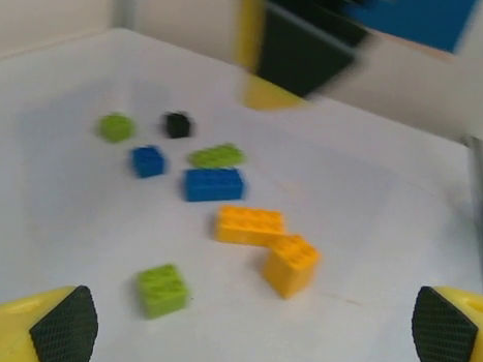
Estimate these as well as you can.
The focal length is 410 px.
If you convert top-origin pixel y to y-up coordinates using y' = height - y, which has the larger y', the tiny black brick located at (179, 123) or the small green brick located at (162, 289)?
the tiny black brick

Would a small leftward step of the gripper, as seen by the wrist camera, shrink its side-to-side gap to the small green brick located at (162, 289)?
yes

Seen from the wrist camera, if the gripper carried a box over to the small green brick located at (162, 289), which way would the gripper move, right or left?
left

